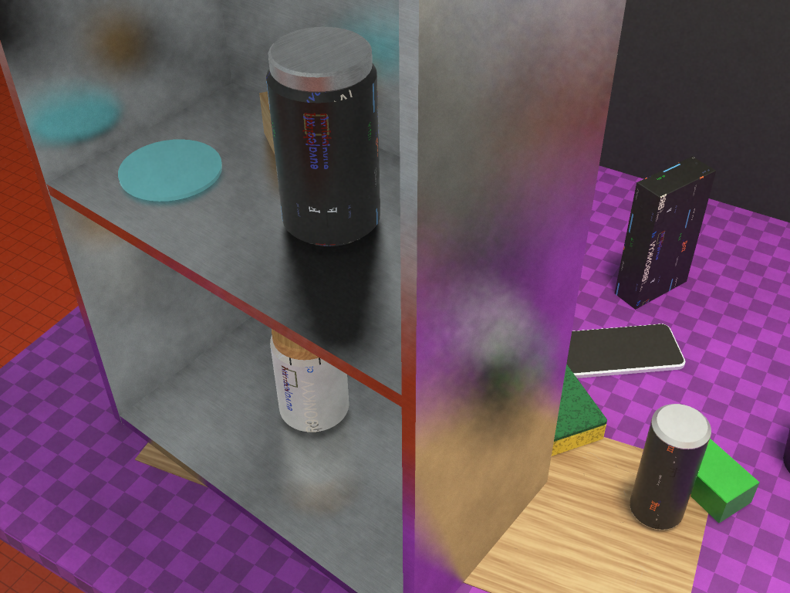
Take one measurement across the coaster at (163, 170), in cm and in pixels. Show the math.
True span ≈ 9.0 cm
Edges: (118, 177), (221, 163)
Span in pixels = √((221 - 118)² + (177 - 163)²) = 104 px
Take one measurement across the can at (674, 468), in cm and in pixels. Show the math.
True span ≈ 5.2 cm
Edges: (641, 457), (696, 476)
Span in pixels = √((696 - 641)² + (476 - 457)²) = 58 px
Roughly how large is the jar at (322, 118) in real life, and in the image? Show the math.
True span ≈ 16.5 cm
Edges: (320, 27), (326, 245)
Span in pixels = √((326 - 320)² + (245 - 27)²) = 218 px
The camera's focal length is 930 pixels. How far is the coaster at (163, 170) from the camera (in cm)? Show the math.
Distance from the camera = focal length · true span / span in pixels = 930 · 9.0 / 104 = 80.5 cm
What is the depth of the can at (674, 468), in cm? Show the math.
Distance from the camera = focal length · true span / span in pixels = 930 · 5.2 / 58 = 83.4 cm
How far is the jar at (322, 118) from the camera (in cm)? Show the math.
Distance from the camera = focal length · true span / span in pixels = 930 · 16.5 / 218 = 70.4 cm
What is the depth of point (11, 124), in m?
3.28
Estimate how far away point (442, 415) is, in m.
0.66
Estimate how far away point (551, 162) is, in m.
0.63
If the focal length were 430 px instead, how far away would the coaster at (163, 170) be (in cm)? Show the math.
Distance from the camera = focal length · true span / span in pixels = 430 · 9.0 / 104 = 37.2 cm
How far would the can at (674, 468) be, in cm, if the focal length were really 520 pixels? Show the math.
Distance from the camera = focal length · true span / span in pixels = 520 · 5.2 / 58 = 46.6 cm
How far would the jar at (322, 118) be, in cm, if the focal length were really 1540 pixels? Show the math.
Distance from the camera = focal length · true span / span in pixels = 1540 · 16.5 / 218 = 116.6 cm
